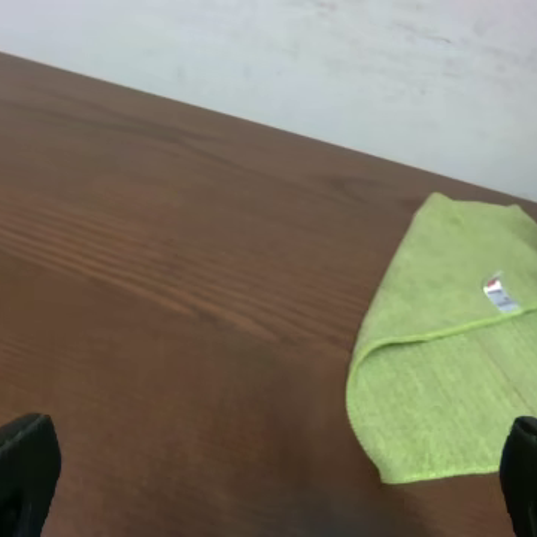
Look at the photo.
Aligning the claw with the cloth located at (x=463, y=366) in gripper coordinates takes 13.3 centimetres to the right and 14.0 centimetres down.
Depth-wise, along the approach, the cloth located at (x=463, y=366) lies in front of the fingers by 20.8 centimetres.
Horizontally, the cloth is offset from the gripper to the right.
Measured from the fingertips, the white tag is 37.5 centimetres away.
